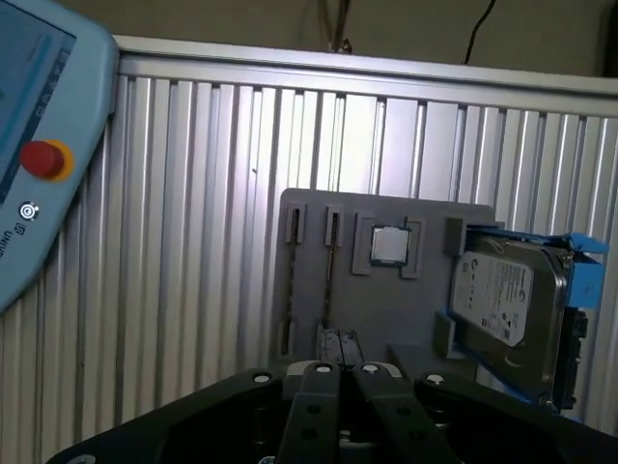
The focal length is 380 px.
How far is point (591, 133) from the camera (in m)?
0.370
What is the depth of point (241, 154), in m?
0.365
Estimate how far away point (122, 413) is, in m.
0.382
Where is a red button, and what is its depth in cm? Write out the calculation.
Location: (42, 159)
Endpoints: (35, 176), (48, 144)
Apparent span = sqrt((48 - 35)**2 + (176 - 144)**2) = 35 px
Actual span ~ 2.9 cm
Distance = focal length * actual span / apparent span = 380 * 2.9 / 35 = 31.5 cm
